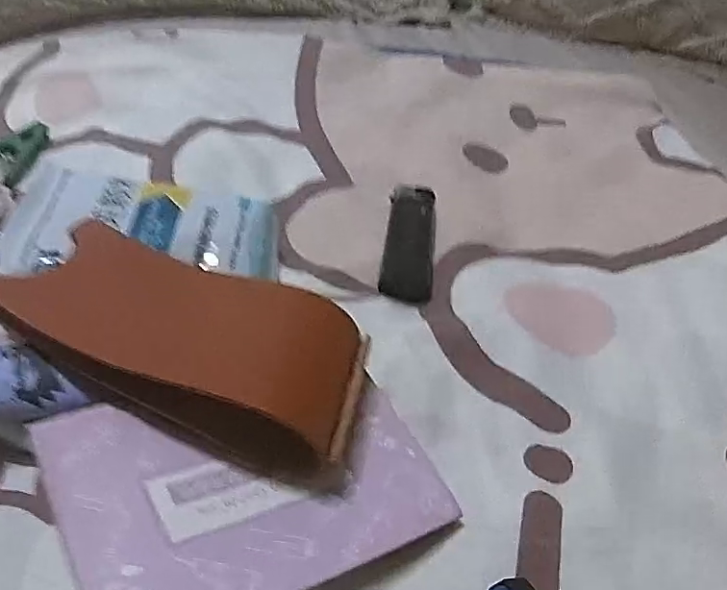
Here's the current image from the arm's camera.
**Relative to point (206, 577), how far back does point (233, 453) sit, in metres?**
0.025 m

**Relative to the camera, is point (475, 359) farther off than point (65, 321)? Reply YES or NO.**
YES

**Give the depth of point (560, 571) relative to the camera. Give it in metres.**
0.133 m

**Please compare point (54, 576) and point (225, 67) and say which is nearer to the camera.**
point (54, 576)

